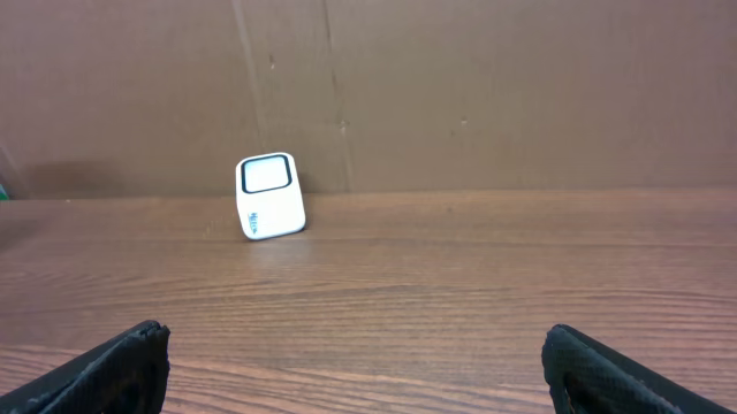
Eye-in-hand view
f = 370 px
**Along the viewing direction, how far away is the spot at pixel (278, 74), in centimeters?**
60

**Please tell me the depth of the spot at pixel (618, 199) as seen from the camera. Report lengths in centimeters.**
53

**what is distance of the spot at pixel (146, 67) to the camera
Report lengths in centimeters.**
64

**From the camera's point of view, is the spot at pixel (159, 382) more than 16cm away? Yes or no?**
No.

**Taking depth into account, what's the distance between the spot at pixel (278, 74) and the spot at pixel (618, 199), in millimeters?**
550

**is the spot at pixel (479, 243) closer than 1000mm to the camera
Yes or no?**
Yes.

